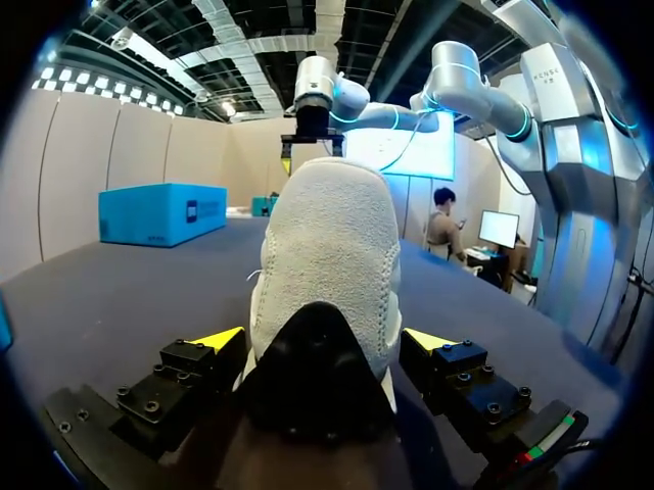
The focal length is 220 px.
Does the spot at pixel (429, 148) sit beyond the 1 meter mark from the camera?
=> yes
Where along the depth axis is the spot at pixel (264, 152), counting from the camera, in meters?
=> 2.356 meters
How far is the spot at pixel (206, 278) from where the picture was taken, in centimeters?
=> 26.2 centimeters
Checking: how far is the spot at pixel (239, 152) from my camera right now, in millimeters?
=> 2382 millimeters
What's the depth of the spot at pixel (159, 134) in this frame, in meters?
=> 1.599 meters
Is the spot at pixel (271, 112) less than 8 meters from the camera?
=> yes
